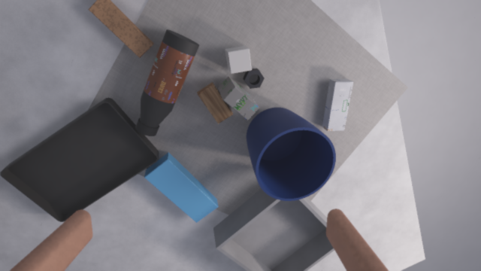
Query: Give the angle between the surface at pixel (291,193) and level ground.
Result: 88°
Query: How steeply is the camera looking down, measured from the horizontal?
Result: 64°
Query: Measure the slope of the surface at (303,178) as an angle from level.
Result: 86°
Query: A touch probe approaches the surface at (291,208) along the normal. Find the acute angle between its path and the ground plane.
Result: 90°
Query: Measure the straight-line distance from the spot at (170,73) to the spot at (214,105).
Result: 8.4 centimetres
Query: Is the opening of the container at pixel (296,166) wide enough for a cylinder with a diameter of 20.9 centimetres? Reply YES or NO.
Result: NO
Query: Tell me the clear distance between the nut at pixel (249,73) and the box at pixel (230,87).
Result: 0.8 centimetres
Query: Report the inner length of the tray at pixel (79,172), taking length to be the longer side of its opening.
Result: 18.4 centimetres
